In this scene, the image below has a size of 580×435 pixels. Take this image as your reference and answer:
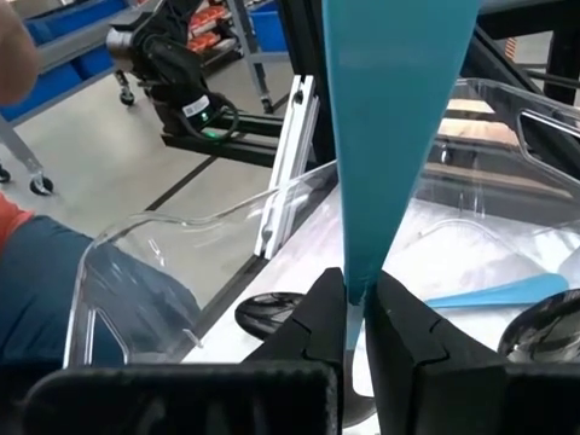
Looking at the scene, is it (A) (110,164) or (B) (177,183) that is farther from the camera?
(A) (110,164)

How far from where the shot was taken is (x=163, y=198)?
197.7 cm

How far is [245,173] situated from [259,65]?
719mm

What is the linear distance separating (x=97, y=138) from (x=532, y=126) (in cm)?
301.5

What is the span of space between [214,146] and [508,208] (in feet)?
1.093

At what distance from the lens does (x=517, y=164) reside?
0.804 feet

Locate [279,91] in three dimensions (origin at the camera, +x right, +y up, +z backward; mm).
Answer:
(-63, 820, -2547)

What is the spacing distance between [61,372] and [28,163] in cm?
266.4

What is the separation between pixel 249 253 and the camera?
1.097 ft

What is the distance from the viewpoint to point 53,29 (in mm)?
2211

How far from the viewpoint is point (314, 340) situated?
65 mm

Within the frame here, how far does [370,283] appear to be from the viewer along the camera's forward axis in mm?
91

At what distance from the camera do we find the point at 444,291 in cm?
25.1

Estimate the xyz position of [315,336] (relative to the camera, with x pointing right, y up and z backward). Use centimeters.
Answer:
(0.5, -2.0, -6.7)

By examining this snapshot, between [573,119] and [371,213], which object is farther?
[573,119]

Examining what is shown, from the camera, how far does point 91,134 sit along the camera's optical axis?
288.0cm

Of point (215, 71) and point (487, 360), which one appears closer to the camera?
point (487, 360)
